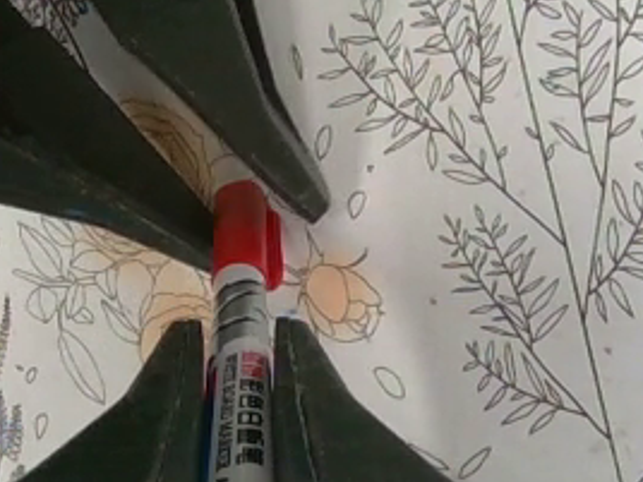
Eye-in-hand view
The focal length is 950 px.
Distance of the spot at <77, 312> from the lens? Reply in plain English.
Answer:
The camera sees the spot at <77, 312> at a depth of 23.3 cm.
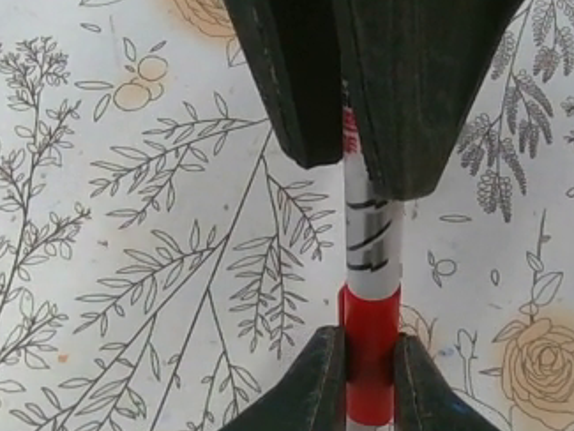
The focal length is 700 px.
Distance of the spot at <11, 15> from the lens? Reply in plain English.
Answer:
The camera sees the spot at <11, 15> at a depth of 20.8 cm.
